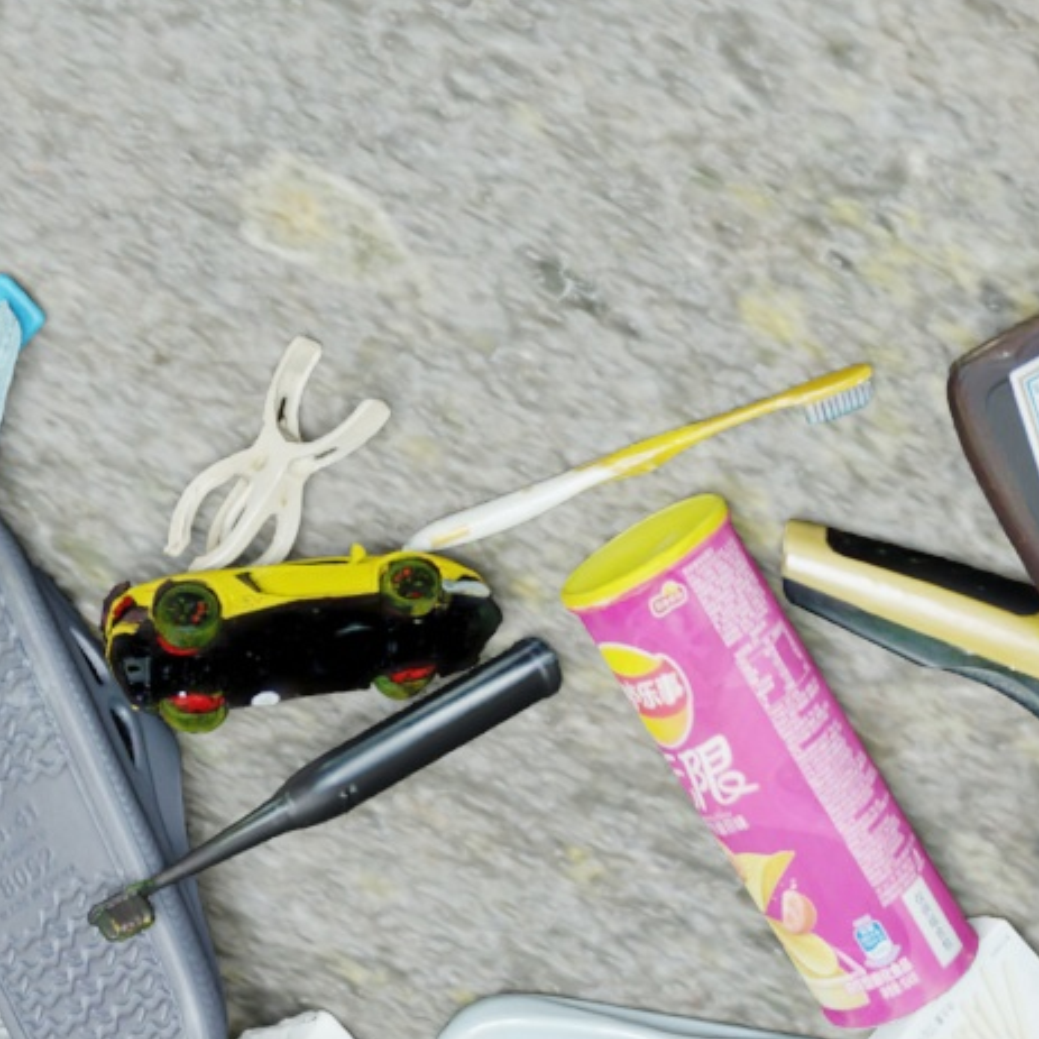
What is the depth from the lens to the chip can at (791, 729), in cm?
80.4
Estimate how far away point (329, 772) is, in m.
0.776
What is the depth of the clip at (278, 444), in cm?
79.8
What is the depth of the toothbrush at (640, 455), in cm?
79.8
